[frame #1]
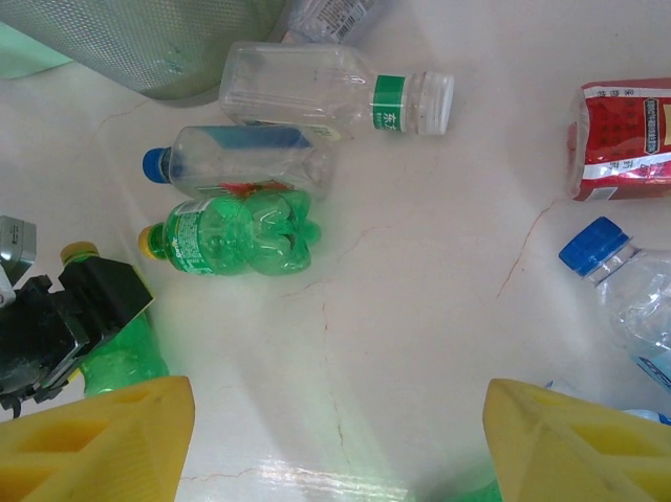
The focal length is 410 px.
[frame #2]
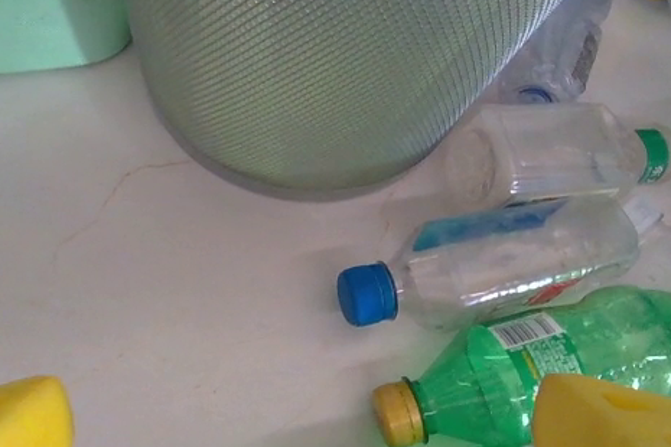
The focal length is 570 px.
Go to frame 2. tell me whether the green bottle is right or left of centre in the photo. right
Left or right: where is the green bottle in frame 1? left
